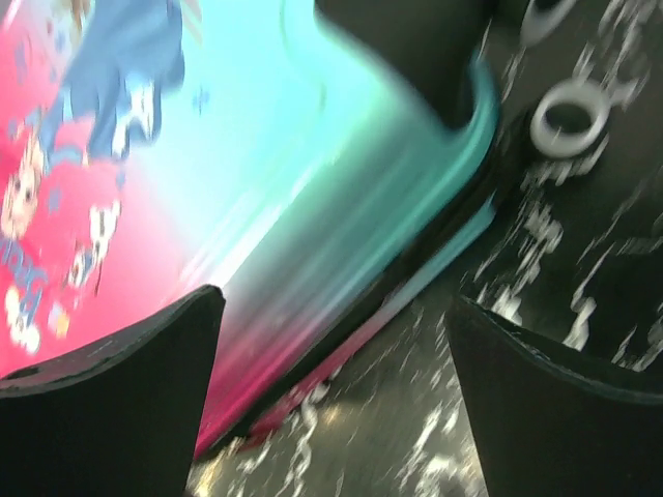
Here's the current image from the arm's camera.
Input: does the camera sit more than 60 cm from the point at <74, 233>
Output: no
Input: In the actual world, the point at <281, 446> is how far from the point at <345, 24>?
Output: ~41.1 cm
Input: Say how far the point at <410, 473> is from the point at <491, 298>.
Output: ~17.4 cm
Input: Find the distance between the point at <410, 473> and the camera.
Output: ~36.3 cm
Input: Need the camera-distance difference: the point at <491, 298> minus the point at <547, 417>.
Output: ~26.7 cm
Input: how far away is the point at <547, 417> from the point at <119, 441>
Output: ~8.6 cm
Input: how far away is the point at <281, 446> from the camera in this shot
Output: ~43.6 cm
Input: The point at <345, 24> nearer to the lens than the point at <119, 441>?
Output: no
